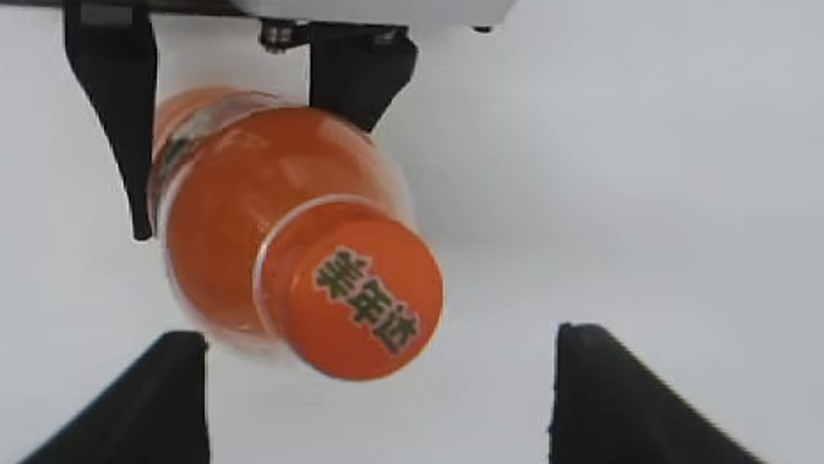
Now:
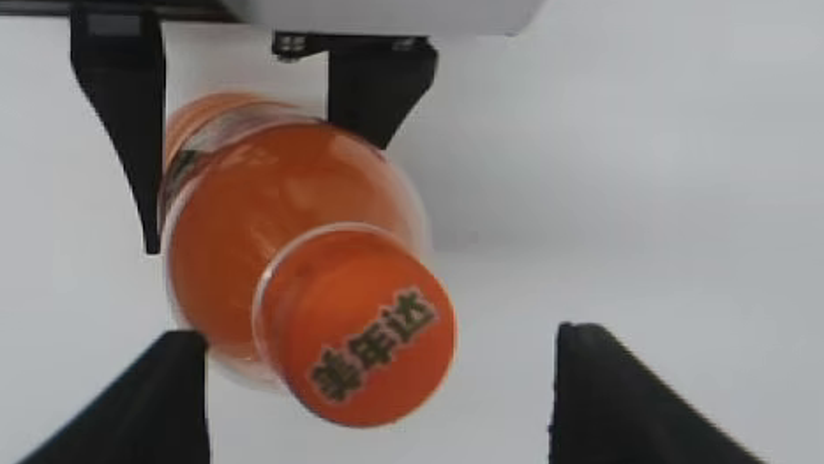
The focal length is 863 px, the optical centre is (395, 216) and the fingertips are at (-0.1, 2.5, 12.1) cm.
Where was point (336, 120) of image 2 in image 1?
[322, 106]
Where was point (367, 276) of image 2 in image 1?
[359, 240]
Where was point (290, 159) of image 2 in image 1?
[280, 141]
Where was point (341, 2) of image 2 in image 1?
out of view
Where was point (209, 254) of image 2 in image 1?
[205, 231]
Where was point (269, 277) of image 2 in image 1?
[265, 250]
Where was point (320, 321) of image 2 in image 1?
[316, 282]
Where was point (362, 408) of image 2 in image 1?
[356, 361]
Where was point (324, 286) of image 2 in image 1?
[318, 250]
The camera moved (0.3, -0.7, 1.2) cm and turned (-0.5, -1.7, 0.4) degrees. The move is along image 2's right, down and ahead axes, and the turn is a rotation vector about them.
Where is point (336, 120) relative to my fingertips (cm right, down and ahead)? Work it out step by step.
Same point in image 1: (322, 106)
Lens distortion: small, but the shift is too small to rely on once the turn is undone
Depth ≈ 28.5 cm
Right of the camera = (x − centre x) × depth / focal length = (336 − 395) × 28.5 / 863 = -1.9 cm
Down from the camera = (y − centre y) × depth / focal length = (120 − 216) × 28.5 / 863 = -3.2 cm
Offset = (right, down, depth) − fingertips = (-1.9, -3.2, 28.5) − (-0.1, 2.5, 12.1) = (-1.8, -5.7, 16.4) cm
Is that point where the fingertips would close? no
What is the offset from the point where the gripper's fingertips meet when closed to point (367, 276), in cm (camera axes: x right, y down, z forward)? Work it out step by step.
Same point in image 1: (359, 240)
Lens distortion: small
Without the rotation = (359, 240) rotated by (0.5, 1.7, -0.4) degrees = (385, 233)
Disparity in y = 233 − 276 = -43 px
Pixels from centre = 233 − 216 = 17 px
Depth = (focal length × move down − pixels from centre × move ahead) / disparity = (863 × (-0.7) − 17 × 1.2) / (-43) = (-604.1 − 20.4) / (-43) = -624.5 / (-43) = 14.5 cm
Right of the camera = (x − centre x) × depth / focal length = (367 − 395) × 14.5 / 863 = -0.5 cm
Down from the camera = (y − centre y) × depth / focal length = (276 − 216) × 14.5 / 863 = 1.0 cm
Offset = (right, down, depth) − fingertips = (-0.5, 1.0, 14.5) − (-0.1, 2.5, 12.1) = (-0.4, -1.5, 2.4) cm
Is that point where the fingertips would close? no
